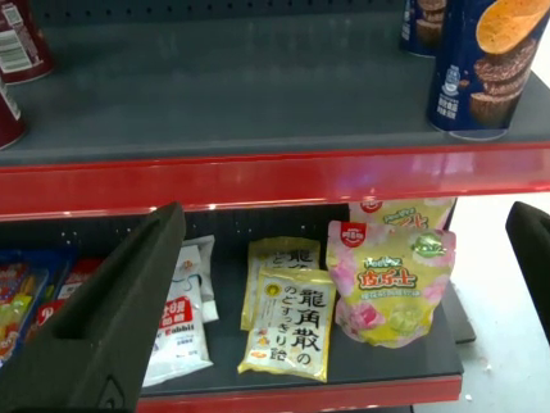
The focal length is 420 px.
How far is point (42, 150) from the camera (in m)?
0.316
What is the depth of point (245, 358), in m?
0.646
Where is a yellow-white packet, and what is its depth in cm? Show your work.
Position in the image: (289, 339)
Opposite edges: (255, 318), (329, 326)
Apparent size = √((329 - 255)² + (326 - 318)²) = 74 px
Physical size ≈ 12.3 cm
Distance from the camera = focal length × physical size / apparent size = 420 × 12.3 / 74 = 69.8 cm
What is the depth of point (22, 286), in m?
0.707
